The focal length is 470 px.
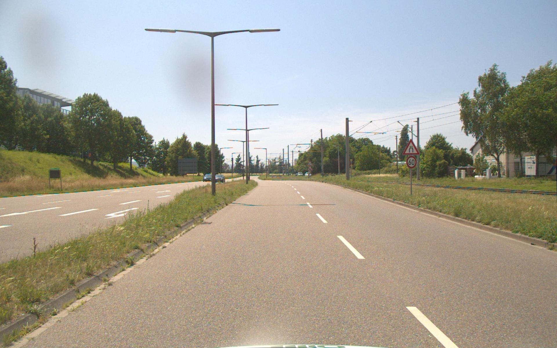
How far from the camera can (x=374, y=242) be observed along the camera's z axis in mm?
9948

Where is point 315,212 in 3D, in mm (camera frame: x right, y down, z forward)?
(1183, 1449, 17143)

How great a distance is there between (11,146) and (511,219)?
2641 inches

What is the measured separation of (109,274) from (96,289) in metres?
0.88

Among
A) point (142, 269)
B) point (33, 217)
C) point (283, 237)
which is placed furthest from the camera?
point (33, 217)

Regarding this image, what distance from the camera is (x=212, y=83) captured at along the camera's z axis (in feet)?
84.0

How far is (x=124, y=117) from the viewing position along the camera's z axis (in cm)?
7927

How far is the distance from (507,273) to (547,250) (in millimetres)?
2715

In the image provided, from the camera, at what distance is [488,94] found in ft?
173

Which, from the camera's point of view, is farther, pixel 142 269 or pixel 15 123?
pixel 15 123

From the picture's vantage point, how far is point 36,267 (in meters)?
6.34

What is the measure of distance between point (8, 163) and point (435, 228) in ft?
160

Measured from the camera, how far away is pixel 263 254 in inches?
339

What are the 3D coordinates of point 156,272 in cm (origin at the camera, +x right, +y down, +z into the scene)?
(-193, 147, 717)

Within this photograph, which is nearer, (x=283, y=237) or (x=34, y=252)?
(x=34, y=252)

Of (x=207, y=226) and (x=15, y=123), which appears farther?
(x=15, y=123)

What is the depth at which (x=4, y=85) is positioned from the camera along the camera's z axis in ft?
139

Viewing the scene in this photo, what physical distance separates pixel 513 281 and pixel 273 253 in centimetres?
401

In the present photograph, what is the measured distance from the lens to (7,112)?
42779mm

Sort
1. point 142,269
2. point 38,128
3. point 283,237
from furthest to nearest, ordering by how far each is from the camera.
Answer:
1. point 38,128
2. point 283,237
3. point 142,269

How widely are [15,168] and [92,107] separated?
21198 millimetres

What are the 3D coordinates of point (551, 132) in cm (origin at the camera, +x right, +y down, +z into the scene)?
(2711, -368, 4725)

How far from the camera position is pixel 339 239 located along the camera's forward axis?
409 inches
